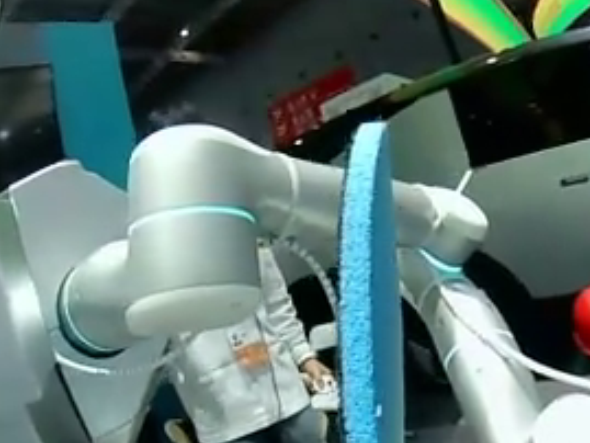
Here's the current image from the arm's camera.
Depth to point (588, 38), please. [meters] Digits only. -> 1.9
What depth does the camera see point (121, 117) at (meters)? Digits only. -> 2.5
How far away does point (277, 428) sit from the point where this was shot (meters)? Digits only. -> 1.3
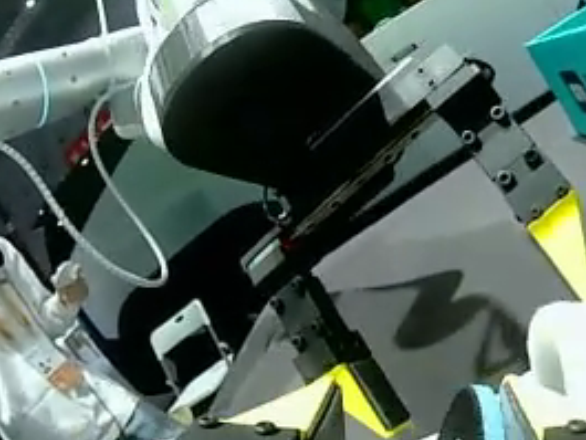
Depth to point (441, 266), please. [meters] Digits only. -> 0.5
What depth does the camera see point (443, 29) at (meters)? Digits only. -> 2.2
